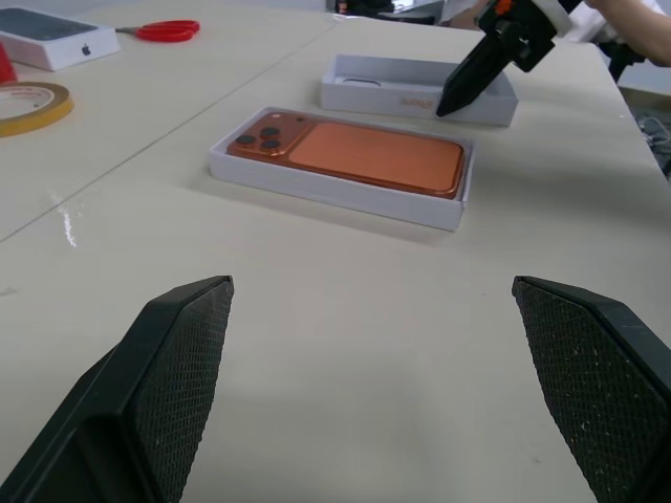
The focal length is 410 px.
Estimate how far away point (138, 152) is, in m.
0.316
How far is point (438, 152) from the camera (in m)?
0.290
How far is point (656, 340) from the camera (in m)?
0.066
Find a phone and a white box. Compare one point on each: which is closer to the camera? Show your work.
Phone: pixel (367, 154), depth ≈ 28.3 cm
White box: pixel (417, 209), depth ≈ 25.1 cm
Comparison: 25.1 < 28.3
Closer: white box
